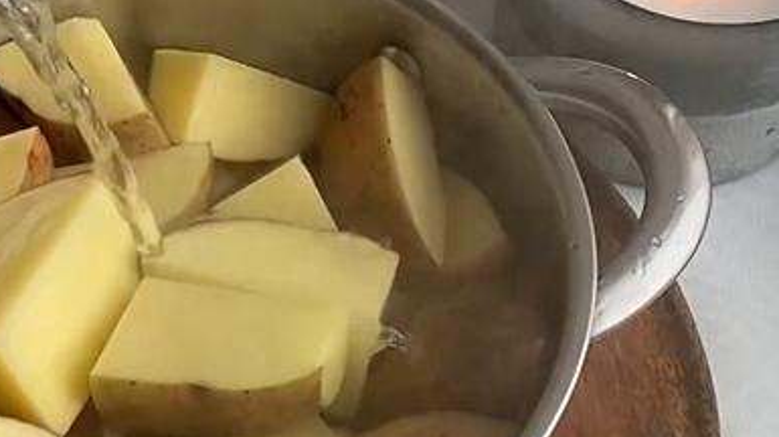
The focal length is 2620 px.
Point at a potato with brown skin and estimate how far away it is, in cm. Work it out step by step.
Location: (217, 363)
Edges: (90, 379), (347, 351)
Size in pixels = sqrt((347 - 90)^2 + (379 - 351)^2) = 259 px
Real size ≈ 6.5 cm
Depth = focal length * real size / size in pixels = 2620 * 6.5 / 259 = 65.8 cm
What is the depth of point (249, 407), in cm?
65.0
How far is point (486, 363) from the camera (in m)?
0.673
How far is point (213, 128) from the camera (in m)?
0.720
